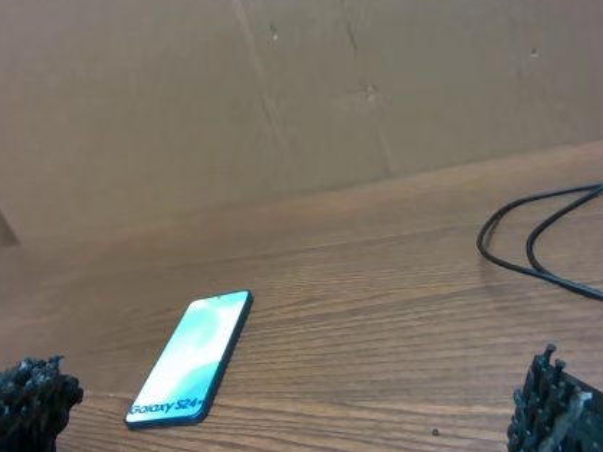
Query: The phone at 174,398 is to the right of the end effector, true?
[A] No
[B] Yes
Result: A
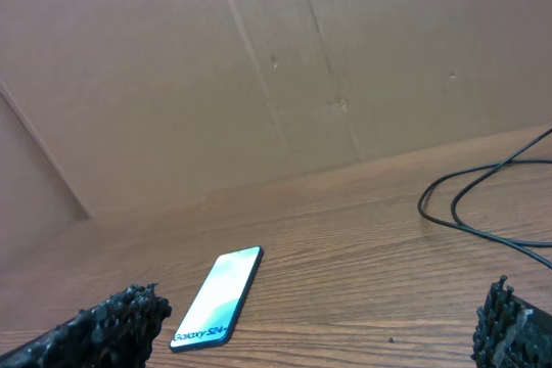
Query: The phone at 207,327 is to the right of the end effector, true?
[A] No
[B] Yes
Result: A
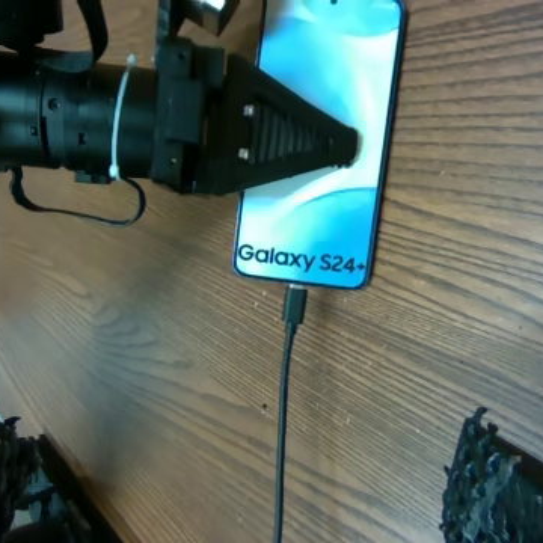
Query: The phone at 331,47 is to the right of the end effector, true?
[A] Yes
[B] No
Result: A
